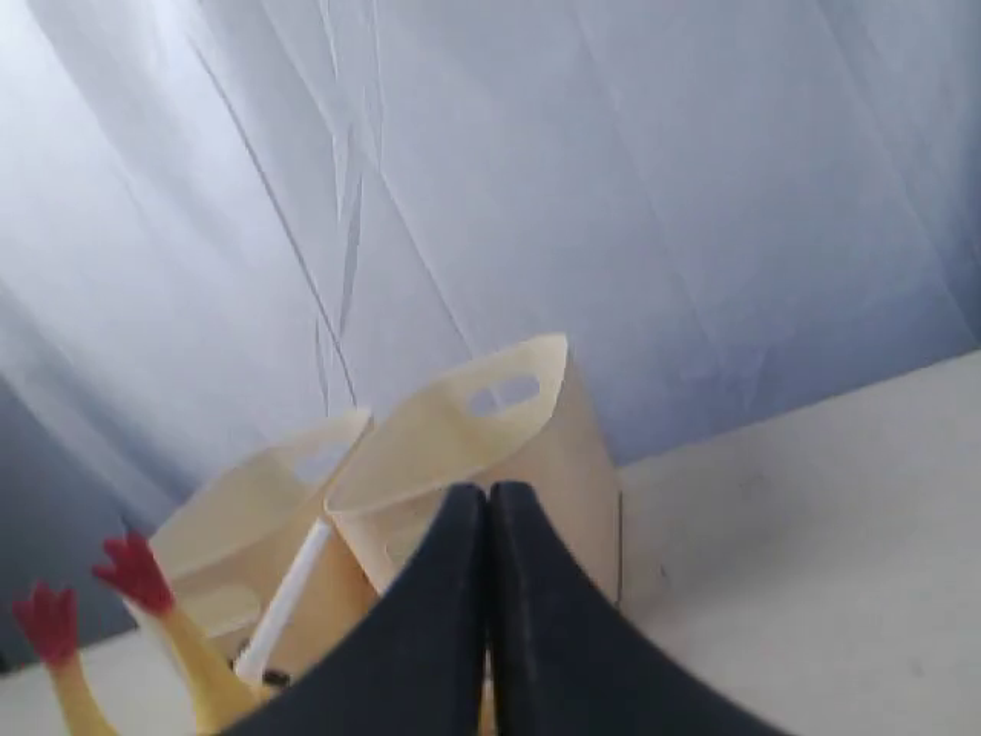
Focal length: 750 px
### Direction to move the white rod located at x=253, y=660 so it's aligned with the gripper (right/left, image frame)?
right

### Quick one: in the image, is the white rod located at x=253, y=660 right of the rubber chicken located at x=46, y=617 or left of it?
right

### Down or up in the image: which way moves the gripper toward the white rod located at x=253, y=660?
down

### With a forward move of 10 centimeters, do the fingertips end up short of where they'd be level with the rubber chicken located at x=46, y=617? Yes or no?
yes

